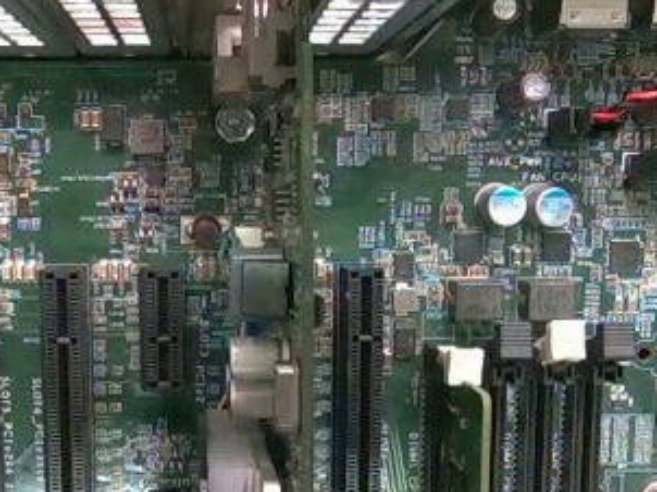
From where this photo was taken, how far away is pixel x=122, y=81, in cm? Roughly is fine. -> 17 centimeters
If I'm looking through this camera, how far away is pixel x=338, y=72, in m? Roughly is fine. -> 0.18 meters
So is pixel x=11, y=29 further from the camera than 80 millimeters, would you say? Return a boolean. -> true
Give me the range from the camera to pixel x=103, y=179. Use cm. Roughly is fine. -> 18 centimeters
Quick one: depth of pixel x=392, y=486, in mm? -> 187 millimeters
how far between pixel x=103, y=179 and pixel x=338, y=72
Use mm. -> 54 millimeters
